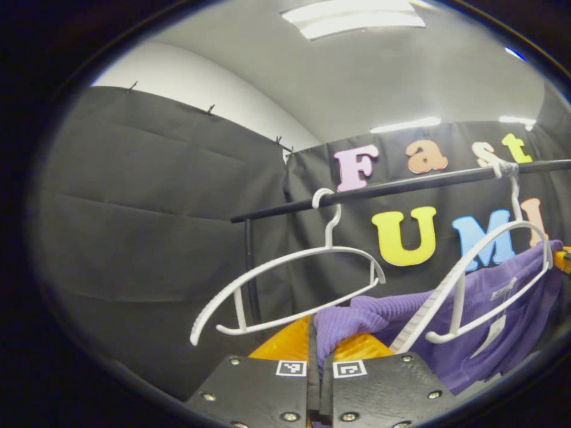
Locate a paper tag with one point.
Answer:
(491, 336)

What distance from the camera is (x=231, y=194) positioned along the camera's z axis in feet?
3.271

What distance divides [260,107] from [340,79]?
0.944 m

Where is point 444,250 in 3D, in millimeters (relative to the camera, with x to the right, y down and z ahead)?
(703, 189, 616)

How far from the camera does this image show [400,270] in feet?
2.354

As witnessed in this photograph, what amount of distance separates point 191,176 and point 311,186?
0.723m

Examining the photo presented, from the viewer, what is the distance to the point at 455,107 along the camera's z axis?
1208mm

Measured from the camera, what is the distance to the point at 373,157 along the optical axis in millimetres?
995

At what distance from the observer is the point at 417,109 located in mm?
1576

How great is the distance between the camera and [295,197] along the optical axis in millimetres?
1220

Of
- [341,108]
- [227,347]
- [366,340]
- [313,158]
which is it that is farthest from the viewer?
[341,108]

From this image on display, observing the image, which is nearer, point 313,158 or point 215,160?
point 215,160

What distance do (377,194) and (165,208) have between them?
80.6 cm

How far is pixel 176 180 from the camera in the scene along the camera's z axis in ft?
2.560

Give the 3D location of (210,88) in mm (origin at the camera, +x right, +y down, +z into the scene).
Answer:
(-716, -1232, 1221)

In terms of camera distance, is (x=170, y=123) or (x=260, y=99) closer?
(x=170, y=123)

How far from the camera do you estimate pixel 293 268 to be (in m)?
1.047

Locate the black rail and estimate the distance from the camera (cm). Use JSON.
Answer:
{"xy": [411, 184], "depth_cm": 19.9}

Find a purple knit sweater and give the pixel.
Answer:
(470, 297)

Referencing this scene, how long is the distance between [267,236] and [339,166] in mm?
653
